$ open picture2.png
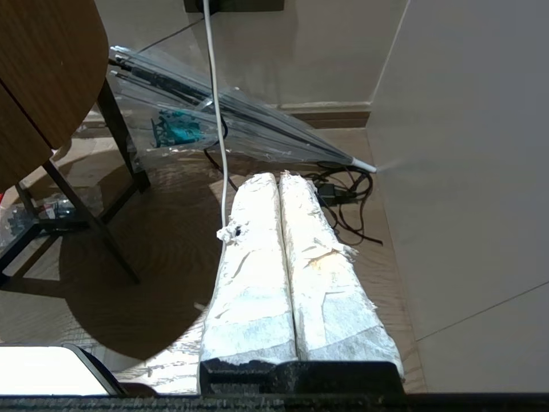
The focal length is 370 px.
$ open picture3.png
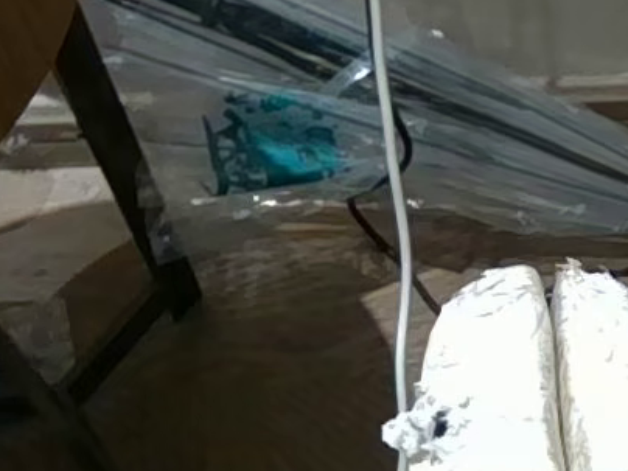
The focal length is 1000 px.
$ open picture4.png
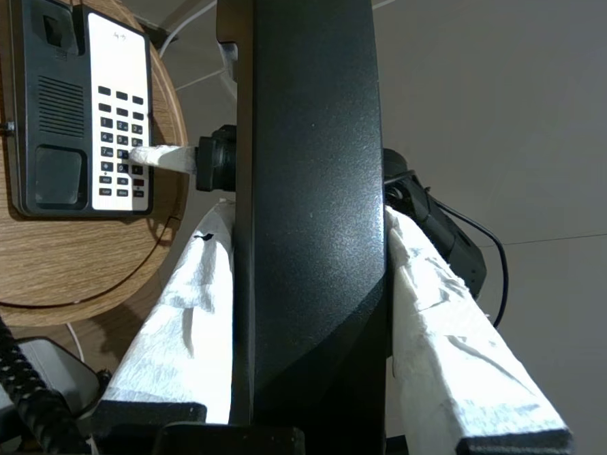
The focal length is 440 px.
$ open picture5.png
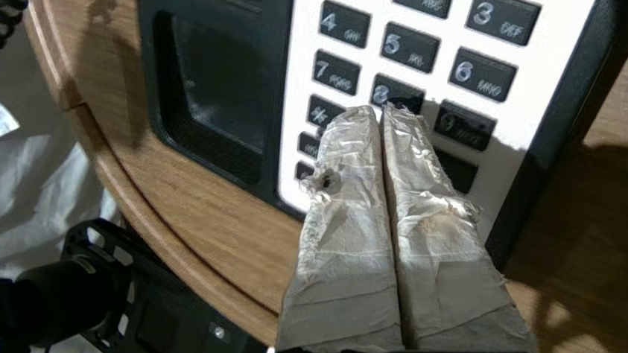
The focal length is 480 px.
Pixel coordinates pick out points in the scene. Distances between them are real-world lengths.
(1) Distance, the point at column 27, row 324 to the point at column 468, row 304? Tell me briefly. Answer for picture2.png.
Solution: The distance is about 748mm.
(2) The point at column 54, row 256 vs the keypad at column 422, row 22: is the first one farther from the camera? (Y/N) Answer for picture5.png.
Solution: Y
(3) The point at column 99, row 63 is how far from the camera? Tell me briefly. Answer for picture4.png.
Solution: Around 451mm.
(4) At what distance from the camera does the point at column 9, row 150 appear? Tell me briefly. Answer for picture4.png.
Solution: Somewhere near 391mm.
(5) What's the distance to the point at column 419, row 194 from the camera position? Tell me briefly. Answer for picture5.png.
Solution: The camera is 97mm from the point at column 419, row 194.
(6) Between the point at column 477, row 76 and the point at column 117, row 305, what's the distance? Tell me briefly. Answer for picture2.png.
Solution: roughly 689mm
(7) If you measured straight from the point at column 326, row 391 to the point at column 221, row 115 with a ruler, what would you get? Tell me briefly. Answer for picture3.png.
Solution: I get 226mm.
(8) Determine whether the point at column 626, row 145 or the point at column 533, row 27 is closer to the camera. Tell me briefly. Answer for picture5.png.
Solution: The point at column 533, row 27 is nearer the lens.
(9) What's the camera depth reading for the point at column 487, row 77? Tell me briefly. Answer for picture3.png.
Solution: It's roughly 788mm from the lens.
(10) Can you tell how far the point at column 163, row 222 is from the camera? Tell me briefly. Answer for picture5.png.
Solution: It's 284mm away.
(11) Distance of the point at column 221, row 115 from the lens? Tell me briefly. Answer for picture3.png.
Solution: It's about 778mm away.
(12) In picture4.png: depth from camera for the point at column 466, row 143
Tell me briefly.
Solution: 842mm from the camera.
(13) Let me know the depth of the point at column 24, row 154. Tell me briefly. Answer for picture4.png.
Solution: About 383mm from the camera.
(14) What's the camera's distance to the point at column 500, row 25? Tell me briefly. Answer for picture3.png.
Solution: Around 807mm.
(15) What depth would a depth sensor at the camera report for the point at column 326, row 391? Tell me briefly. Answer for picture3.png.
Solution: It's 800mm away.
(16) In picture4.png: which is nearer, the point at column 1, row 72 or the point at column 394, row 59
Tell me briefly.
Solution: The point at column 1, row 72 is nearer the lens.
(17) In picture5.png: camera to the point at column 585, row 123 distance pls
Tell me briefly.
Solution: 135mm.
